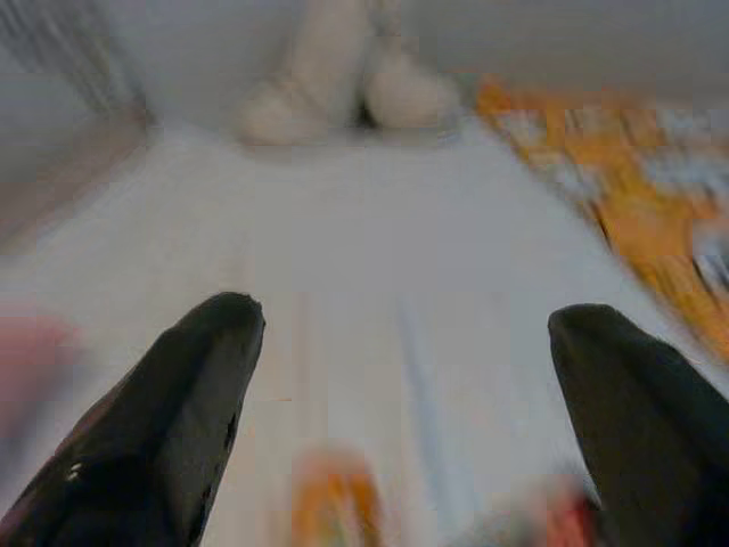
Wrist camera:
(1) How far is it from the surface at (402,381) over to the surface at (698,276)? Use a full sentence.
Solution: The segment joining the surface at (402,381) and the surface at (698,276) has a length of 0.344 metres.
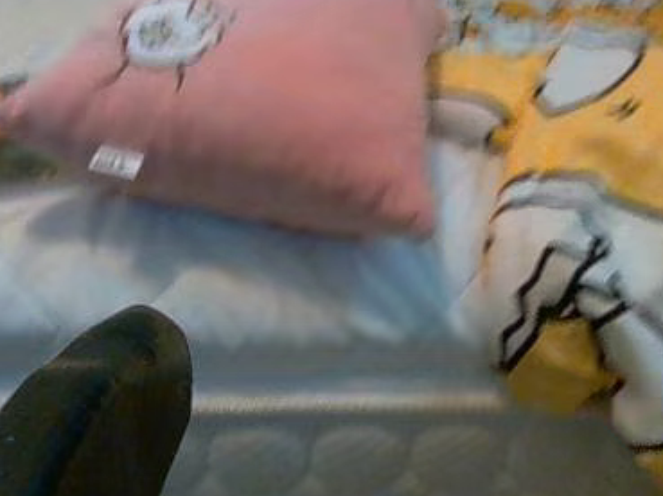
(2) How far is it from the surface at (225,331) over to the surface at (547,236)? Use a full sentence.
Solution: The segment joining the surface at (225,331) and the surface at (547,236) has a length of 0.207 metres.
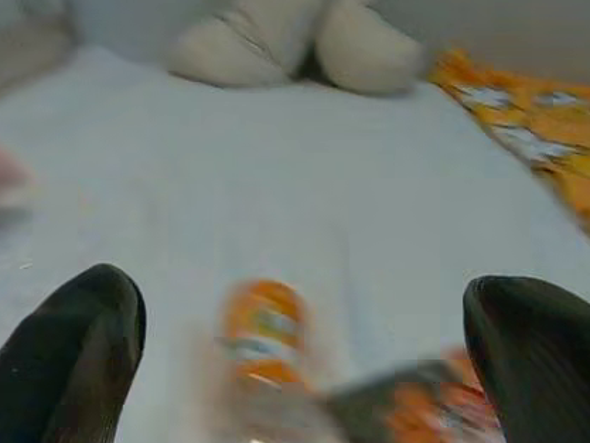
(3) How far is it from the surface at (246,228) over to the surface at (287,40)? Use a full sentence.
Solution: The segment joining the surface at (246,228) and the surface at (287,40) has a length of 0.600 metres.
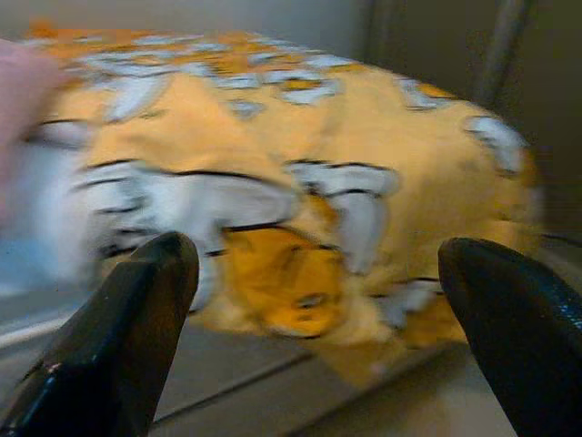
(4) How far is it from the surface at (18,178) over to the surface at (338,139)? Use a full sentence.
Solution: The segment joining the surface at (18,178) and the surface at (338,139) has a length of 0.374 metres.
